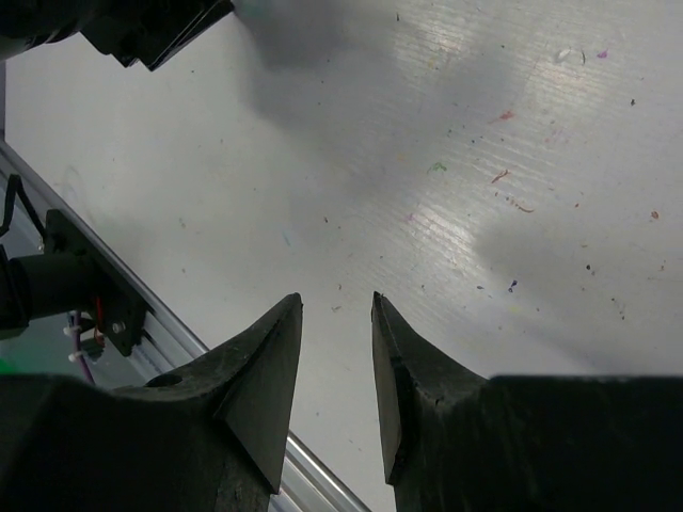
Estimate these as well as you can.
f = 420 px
**how far away is pixel (x=94, y=249) from the camera in this shot
I need it in inches. Format: JSON**
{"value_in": 17}

**In terms of distance to the camera, which is greater: pixel (x=41, y=154) or pixel (x=482, y=417)? Format: JSON**
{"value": "pixel (x=41, y=154)"}

**For this image, determine the depth of pixel (x=259, y=188). I need it in inches. Format: JSON**
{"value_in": 11}

**Now determine: pixel (x=27, y=89) or pixel (x=448, y=217), which is farther from the camera? Format: JSON**
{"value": "pixel (x=27, y=89)"}

**What depth does the camera see pixel (x=539, y=134) at? I need it in inches. Format: JSON**
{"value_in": 7}

**For the log: distance between pixel (x=41, y=154) and pixel (x=448, y=217)? I need it in inches. Format: JSON**
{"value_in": 20}

**Say how far pixel (x=539, y=134) is from pixel (x=482, y=417). I need it in inches. Format: JSON**
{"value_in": 7}

